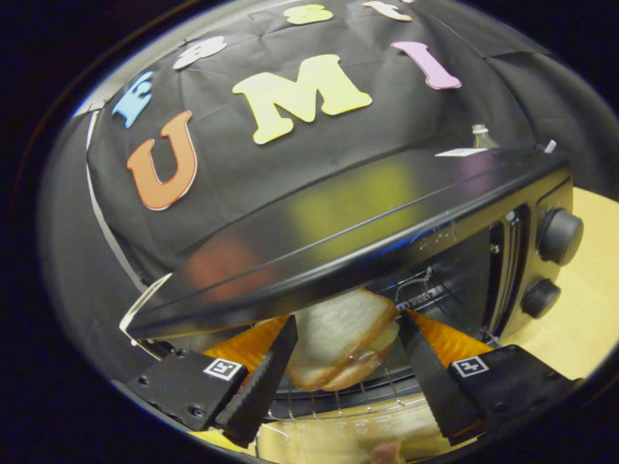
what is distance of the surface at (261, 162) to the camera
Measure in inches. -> 19.4 in
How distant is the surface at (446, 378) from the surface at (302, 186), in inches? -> 19.3 in
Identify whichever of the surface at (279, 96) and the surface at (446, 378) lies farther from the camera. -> the surface at (279, 96)
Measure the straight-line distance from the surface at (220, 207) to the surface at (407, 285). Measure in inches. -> 18.7 in
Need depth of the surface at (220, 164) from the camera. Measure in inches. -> 19.6 in
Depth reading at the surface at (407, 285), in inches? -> 10.5 in
